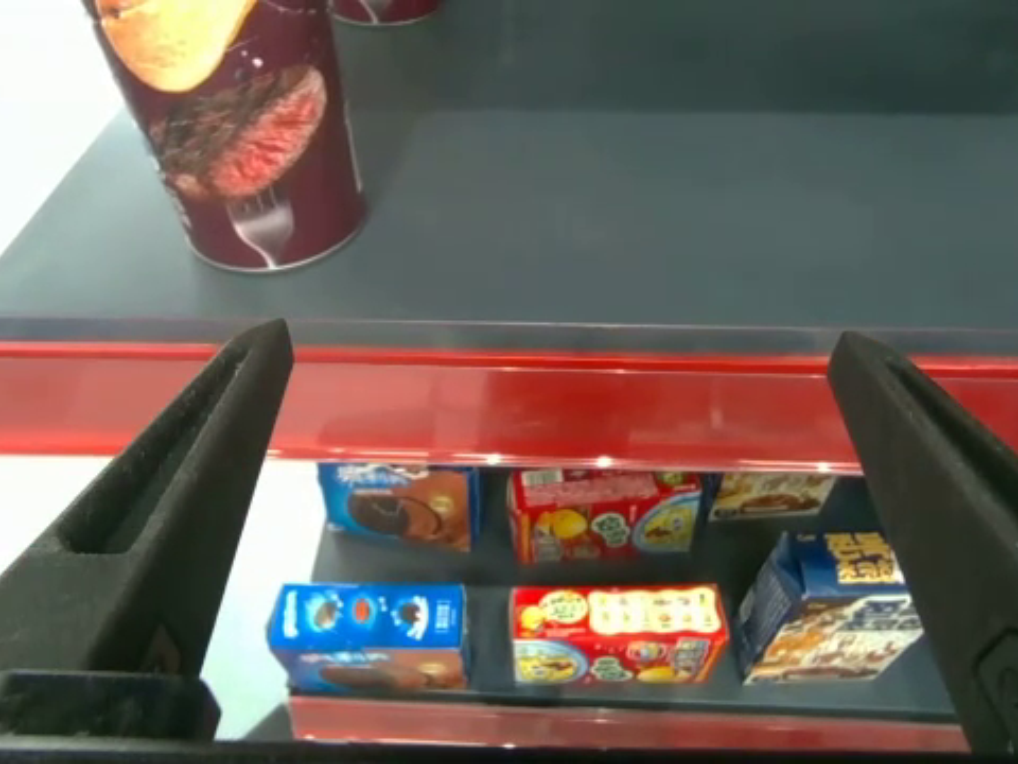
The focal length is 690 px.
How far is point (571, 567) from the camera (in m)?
0.59
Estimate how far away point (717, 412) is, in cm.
21.4
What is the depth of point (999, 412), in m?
0.21
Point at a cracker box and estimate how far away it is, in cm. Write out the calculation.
Location: (601, 633)
Opposite edges: (512, 636), (728, 632)
Size in pixels = sqrt((728 - 512)**2 + (636 - 632)**2) = 216 px
Real size ~ 14.9 cm
Depth = focal length * real size / size in pixels = 690 * 14.9 / 216 = 47.6 cm
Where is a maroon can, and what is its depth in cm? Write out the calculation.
Location: (223, 64)
Opposite edges: (149, 141), (343, 106)
Size in pixels = sqrt((343 - 149)**2 + (141 - 106)**2) = 197 px
Real size ~ 5.7 cm
Depth = focal length * real size / size in pixels = 690 * 5.7 / 197 = 20.0 cm
